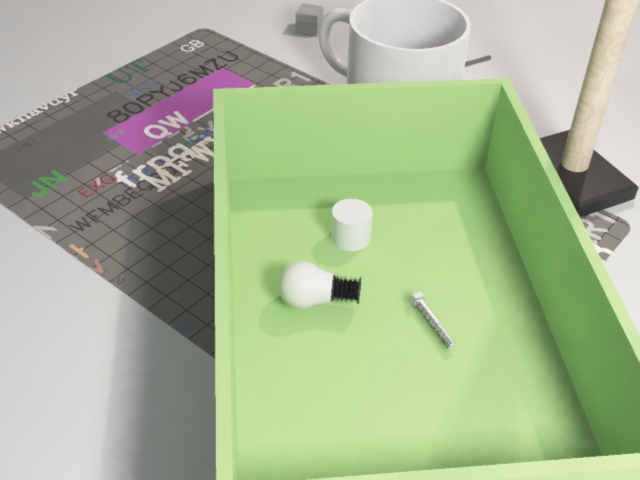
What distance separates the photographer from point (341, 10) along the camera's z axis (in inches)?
24.85

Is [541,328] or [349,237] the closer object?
[541,328]

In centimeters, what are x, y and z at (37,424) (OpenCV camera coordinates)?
(-15.0, 9.8, 43.0)

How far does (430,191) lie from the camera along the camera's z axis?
0.58 metres

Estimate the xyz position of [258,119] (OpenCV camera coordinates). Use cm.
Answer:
(-4.2, -8.1, 54.9)

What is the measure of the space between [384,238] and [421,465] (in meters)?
0.17

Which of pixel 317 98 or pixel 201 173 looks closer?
pixel 317 98

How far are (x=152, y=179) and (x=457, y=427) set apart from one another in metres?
0.29

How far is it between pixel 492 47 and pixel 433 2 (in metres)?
0.13

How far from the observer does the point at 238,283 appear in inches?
19.90

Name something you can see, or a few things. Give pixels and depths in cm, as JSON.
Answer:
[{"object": "bolt", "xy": [431, 319], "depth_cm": 47.7}, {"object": "bulb", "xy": [315, 286], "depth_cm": 47.4}]

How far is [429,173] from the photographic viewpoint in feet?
1.94

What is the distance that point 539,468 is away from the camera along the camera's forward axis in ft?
1.08

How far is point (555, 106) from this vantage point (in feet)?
2.19

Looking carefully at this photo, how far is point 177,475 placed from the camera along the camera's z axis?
410 millimetres

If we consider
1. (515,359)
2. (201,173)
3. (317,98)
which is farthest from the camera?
(201,173)

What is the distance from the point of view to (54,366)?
1.506ft

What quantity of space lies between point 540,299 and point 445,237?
7.8 centimetres
